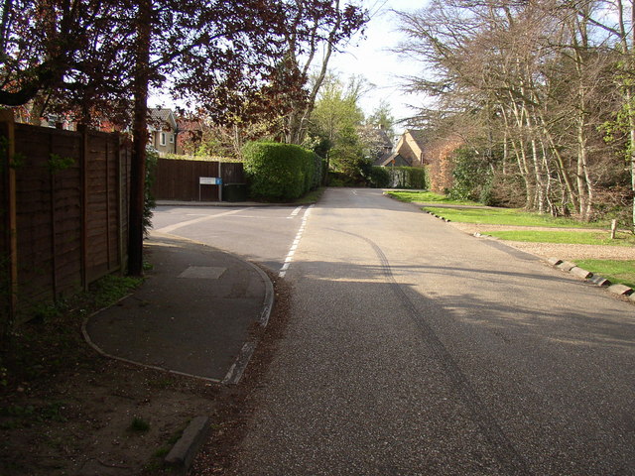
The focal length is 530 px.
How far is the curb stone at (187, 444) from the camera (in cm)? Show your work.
Edges: (208, 416), (171, 469)
Physical size ≈ 43.2 cm
Apparent size = √((208 - 171)² + (469 - 416)²) = 65 px
Depth = focal length × physical size / apparent size = 530 × 43.2 / 65 = 352.2 cm
